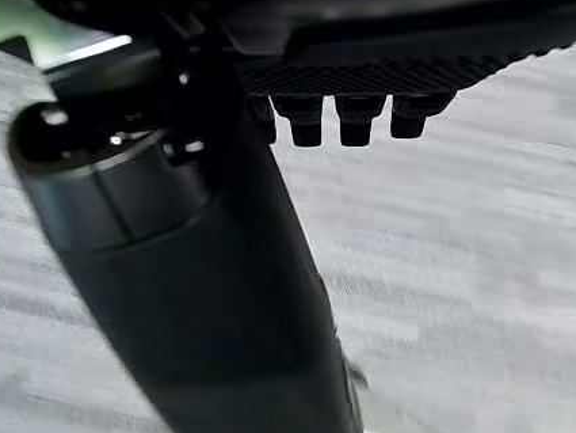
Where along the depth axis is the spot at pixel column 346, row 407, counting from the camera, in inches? 3.5in
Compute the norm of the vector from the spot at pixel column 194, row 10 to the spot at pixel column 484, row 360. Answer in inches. 25.5in
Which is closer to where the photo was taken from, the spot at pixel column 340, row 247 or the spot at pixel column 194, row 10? The spot at pixel column 194, row 10
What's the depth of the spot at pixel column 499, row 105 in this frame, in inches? 27.5in
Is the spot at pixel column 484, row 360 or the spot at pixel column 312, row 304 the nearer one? The spot at pixel column 312, row 304
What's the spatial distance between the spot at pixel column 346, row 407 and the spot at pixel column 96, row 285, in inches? 2.4in
